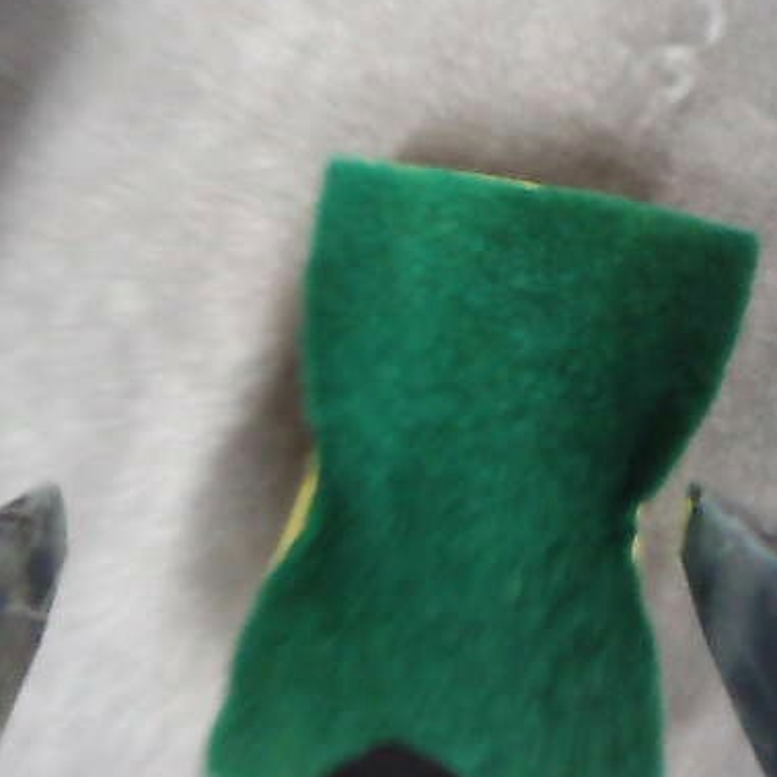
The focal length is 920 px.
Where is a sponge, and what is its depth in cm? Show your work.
Position in the image: (516, 342)
Edge pixels: (437, 764), (537, 187)
Size in pixels = sqrt((537 - 437)^2 + (764 - 187)^2) = 586 px
True size ≈ 8.6 cm
Depth = focal length * true size / size in pixels = 920 * 8.6 / 586 = 13.5 cm
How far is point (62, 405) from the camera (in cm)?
17.5
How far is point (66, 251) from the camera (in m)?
0.18
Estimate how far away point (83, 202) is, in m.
0.18
